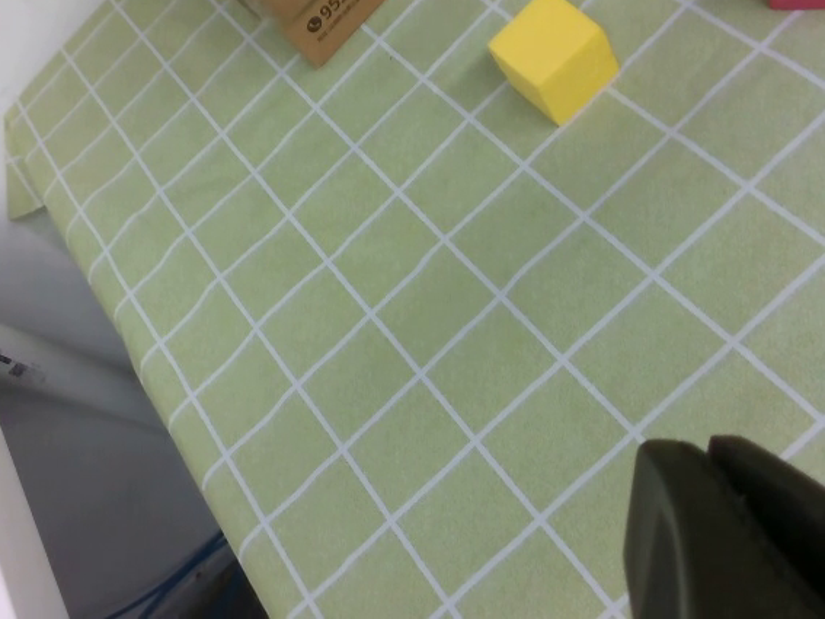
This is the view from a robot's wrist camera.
How far from the camera would you say the small yellow foam cube is? Reply in plain English.
Answer:
Approximately 14.7 inches.
Does a 1 inch opening suffice to grasp the small yellow foam cube across its width?
Answer:
Nope
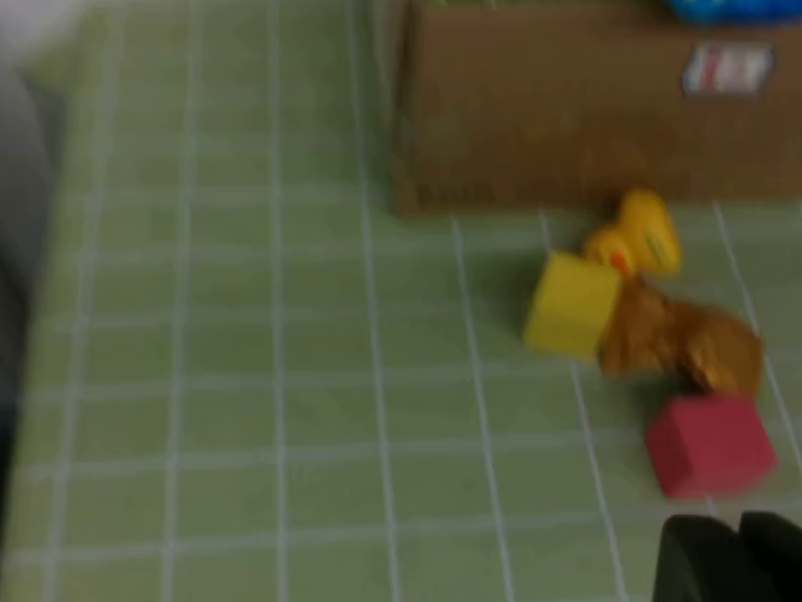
How far from the camera would you say the yellow cube is? Reply in plain English.
Answer:
Approximately 17.0 inches.
Does a 2.7 inches opening suffice to grasp the yellow cube across its width?
Answer:
Yep
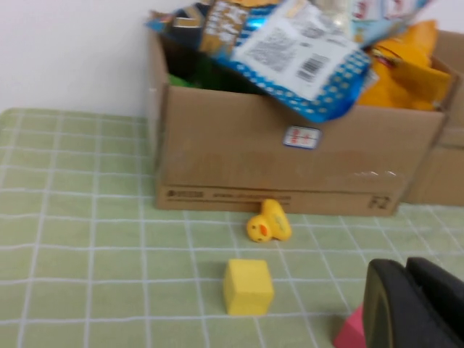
How far from the camera would you say the yellow cube is? Reply in plain English.
Answer:
Approximately 15.1 inches.
